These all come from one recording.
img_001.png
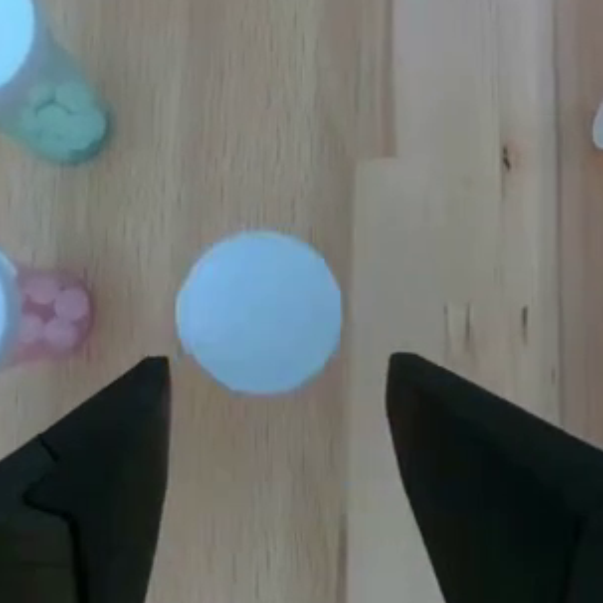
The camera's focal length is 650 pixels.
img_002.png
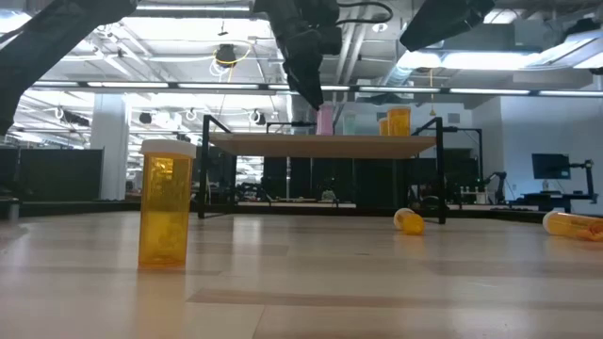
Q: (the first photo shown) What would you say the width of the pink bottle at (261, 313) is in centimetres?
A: 2.6
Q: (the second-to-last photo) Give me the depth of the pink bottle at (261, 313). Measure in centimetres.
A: 10.2
